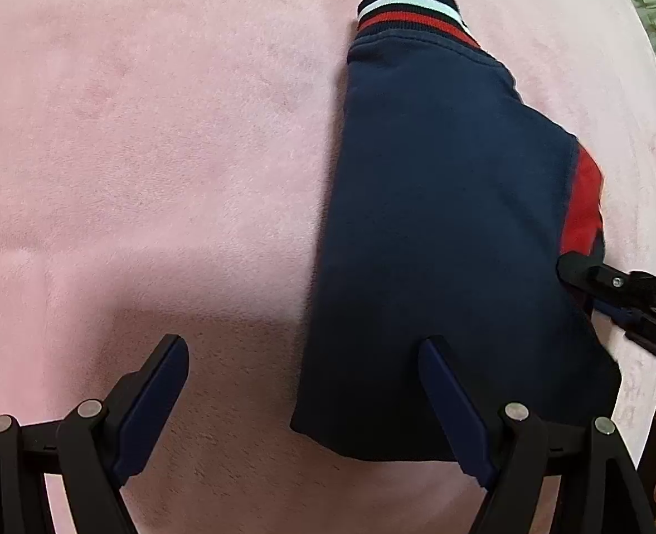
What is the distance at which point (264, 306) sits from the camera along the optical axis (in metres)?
0.140

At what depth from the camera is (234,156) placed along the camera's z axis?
142 mm

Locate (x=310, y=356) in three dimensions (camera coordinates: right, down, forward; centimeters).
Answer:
(-0.7, 3.8, 14.4)

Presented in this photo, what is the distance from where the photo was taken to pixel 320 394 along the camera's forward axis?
142 millimetres

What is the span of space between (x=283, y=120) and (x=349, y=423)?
0.139 meters

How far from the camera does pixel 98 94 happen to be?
12.7 cm

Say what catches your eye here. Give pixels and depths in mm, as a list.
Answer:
- folded navy garment (441,234): 127 mm
- pink bedspread (107,123): 129 mm

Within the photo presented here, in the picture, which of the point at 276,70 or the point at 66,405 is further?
the point at 276,70

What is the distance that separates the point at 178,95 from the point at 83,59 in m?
0.065

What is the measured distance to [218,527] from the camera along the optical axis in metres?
0.129

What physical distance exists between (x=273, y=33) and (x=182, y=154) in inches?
3.27

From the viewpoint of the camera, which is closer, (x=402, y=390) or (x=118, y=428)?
(x=118, y=428)

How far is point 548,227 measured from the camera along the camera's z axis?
0.423 ft

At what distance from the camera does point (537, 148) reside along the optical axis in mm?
138

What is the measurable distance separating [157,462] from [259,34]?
21.5 centimetres

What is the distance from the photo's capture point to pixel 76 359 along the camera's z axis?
0.118 metres

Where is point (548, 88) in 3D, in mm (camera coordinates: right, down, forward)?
(185, -141, 213)
